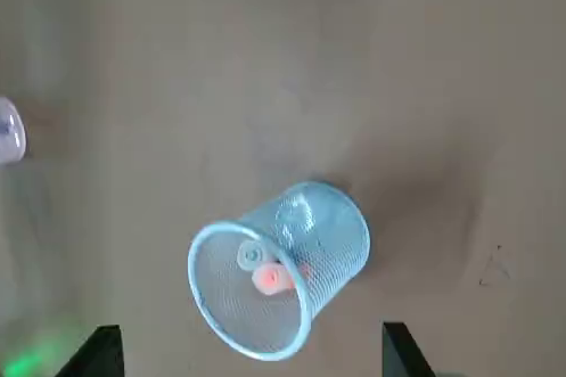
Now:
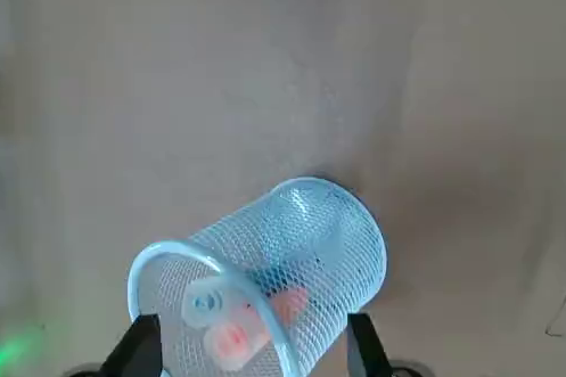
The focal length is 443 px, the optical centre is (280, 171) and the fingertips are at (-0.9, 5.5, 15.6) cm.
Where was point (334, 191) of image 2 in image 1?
[330, 191]
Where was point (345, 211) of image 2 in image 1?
[338, 205]
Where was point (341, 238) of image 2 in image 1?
[336, 225]
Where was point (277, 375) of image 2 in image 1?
[296, 310]
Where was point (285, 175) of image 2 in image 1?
[290, 181]
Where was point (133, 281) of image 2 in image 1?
[194, 253]
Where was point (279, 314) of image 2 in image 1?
[299, 269]
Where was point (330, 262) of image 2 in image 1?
[328, 244]
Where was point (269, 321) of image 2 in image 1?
[293, 271]
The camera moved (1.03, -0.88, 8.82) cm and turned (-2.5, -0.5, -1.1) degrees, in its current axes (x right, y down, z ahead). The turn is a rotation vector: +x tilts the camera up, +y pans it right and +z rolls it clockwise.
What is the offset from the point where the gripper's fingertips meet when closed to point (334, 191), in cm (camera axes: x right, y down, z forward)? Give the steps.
Match in image 1: (330, 191)
Lens distortion: small
Corrected for the turn = (330, 191) rotated by (2.5, 0.5, 1.1) degrees = (334, 173)
Parallax in y = 173 - 191 = -18 px
Pixels from centre = 173 - 171 = 2 px
Depth = (focal length * move down - pixels from centre * move ahead) / parallax = (443 * (-0.88) - 2 * 8.82) / (-18) = (-389.84 - 17.64) / (-18) = -407.48 / (-18) = 22.6 cm
Right of the camera = (x - centre x) * depth / focal length = (334 - 280) * 22.6 / 443 = 2.8 cm
Down from the camera = (y - centre y) * depth / focal length = (191 - 171) * 22.6 / 443 = 1.0 cm
From the fingertips = (right, down, depth) - fingertips = (2.8, 1.0, 22.6) - (-0.9, 5.5, 15.6) = (3.7, -4.5, 7.0) cm
Would closing now pinch that exact spot? no
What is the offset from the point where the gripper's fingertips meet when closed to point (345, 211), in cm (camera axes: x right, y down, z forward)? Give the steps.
Match in image 1: (338, 205)
Lens distortion: small
Corrected for the turn = (338, 205) rotated by (2.5, 0.5, 1.1) degrees = (341, 187)
Parallax in y = 187 - 211 = -24 px
Pixels from centre = 187 - 171 = 16 px
Depth = (focal length * move down - pixels from centre * move ahead) / parallax = (443 * (-0.88) - 16 * 8.82) / (-24) = (-389.84 - 141.12) / (-24) = -530.96 / (-24) = 22.1 cm
Right of the camera = (x - centre x) * depth / focal length = (345 - 280) * 22.1 / 443 = 3.2 cm
Down from the camera = (y - centre y) * depth / focal length = (211 - 171) * 22.1 / 443 = 2.0 cm
From the fingertips = (right, down, depth) - fingertips = (3.2, 2.0, 22.1) - (-0.9, 5.5, 15.6) = (4.1, -3.5, 6.5) cm
Would closing now pinch that exact spot? no
